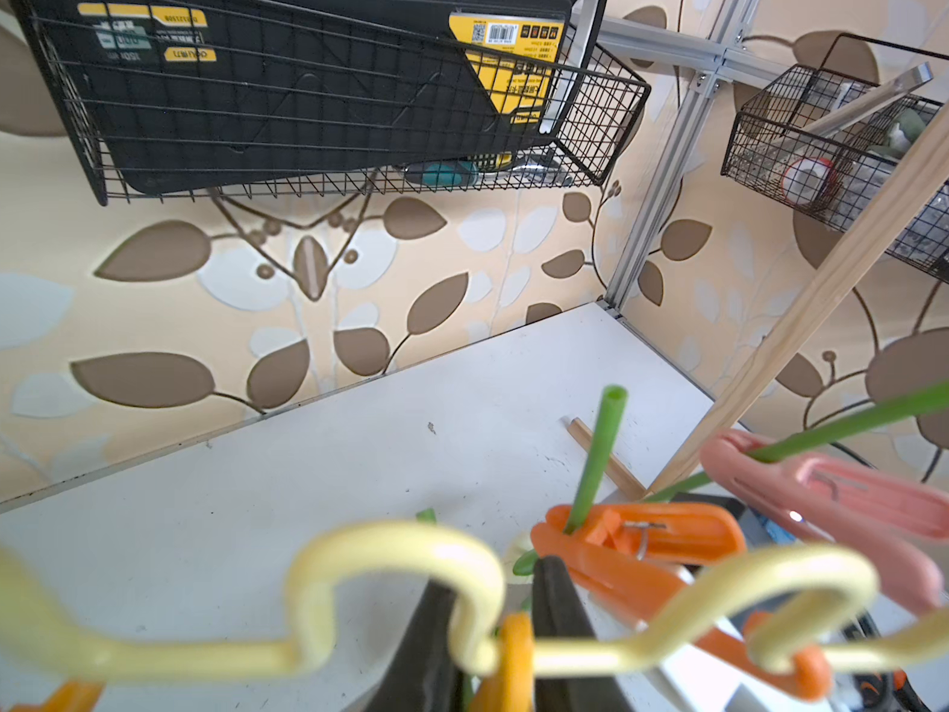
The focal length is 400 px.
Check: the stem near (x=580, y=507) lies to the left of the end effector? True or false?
False.
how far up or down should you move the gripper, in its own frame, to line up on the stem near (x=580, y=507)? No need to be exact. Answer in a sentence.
Go 31 mm down.
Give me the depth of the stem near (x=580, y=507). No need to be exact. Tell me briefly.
About 154 mm.
